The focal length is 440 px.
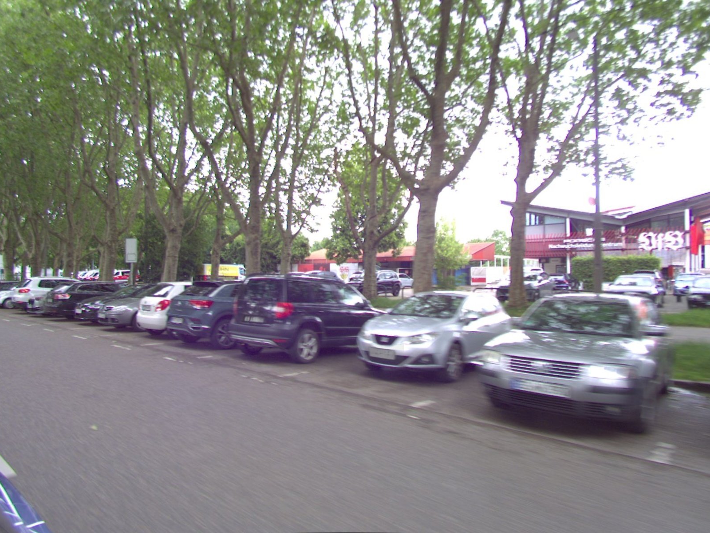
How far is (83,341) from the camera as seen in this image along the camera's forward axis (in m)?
11.0

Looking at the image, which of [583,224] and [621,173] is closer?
[621,173]

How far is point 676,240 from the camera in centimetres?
3250

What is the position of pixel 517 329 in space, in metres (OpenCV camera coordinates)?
(2.19, 0.83, 6.01)

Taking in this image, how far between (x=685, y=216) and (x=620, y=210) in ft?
19.9

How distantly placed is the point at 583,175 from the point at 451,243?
21.4 meters

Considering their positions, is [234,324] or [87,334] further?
[87,334]

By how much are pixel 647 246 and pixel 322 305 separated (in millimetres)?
33716

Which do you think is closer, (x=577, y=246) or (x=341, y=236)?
(x=577, y=246)

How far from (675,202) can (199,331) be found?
35.9 metres

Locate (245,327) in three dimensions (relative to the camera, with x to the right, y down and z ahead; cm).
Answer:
(-207, 111, 832)

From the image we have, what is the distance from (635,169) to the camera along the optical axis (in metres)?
20.8

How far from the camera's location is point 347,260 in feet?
165

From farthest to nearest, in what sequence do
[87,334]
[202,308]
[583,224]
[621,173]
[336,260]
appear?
1. [336,260]
2. [583,224]
3. [621,173]
4. [87,334]
5. [202,308]

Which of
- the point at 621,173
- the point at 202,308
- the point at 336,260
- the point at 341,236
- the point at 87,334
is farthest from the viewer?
the point at 336,260

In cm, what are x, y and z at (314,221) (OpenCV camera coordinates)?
(-312, -333, 3411)

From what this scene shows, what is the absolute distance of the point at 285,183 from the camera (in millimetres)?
29421

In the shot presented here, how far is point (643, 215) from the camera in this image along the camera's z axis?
3403 centimetres

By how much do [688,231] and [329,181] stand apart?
2600 centimetres

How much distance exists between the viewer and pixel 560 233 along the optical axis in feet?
125

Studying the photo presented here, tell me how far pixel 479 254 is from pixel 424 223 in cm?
3652

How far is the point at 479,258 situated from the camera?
46483 mm

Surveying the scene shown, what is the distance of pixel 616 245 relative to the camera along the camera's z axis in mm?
34759
